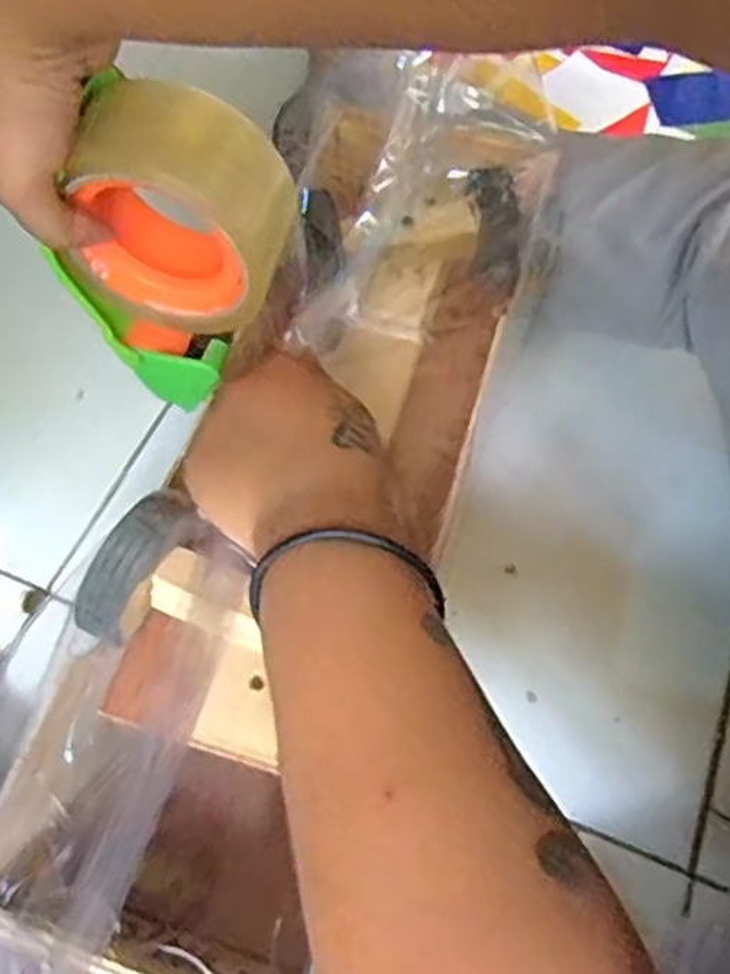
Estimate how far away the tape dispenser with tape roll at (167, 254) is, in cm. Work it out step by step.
Opposite edges: (230, 104), (122, 362)
Real span: about 12.2 cm
Apparent span = sqrt((230 - 122)^2 + (362 - 104)^2) = 280 px
Focal length: about 850 px
Depth = focal length * real span / apparent span = 850 * 12.2 / 280 = 37.0 cm
